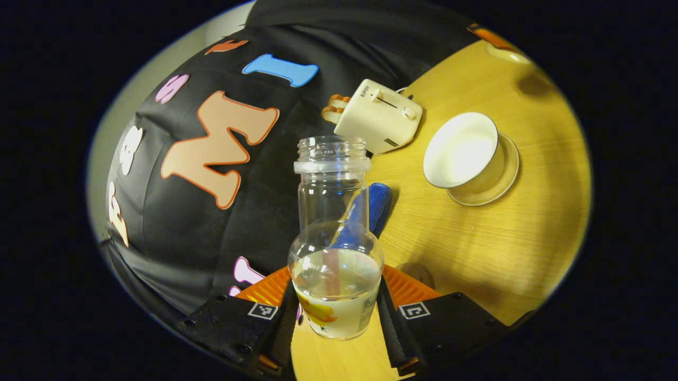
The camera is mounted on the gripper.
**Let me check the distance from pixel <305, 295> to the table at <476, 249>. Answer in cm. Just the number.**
13.7

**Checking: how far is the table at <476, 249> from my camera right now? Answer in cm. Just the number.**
9.9

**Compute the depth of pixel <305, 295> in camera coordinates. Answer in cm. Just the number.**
8.2

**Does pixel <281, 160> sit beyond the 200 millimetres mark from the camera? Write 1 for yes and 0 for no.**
1

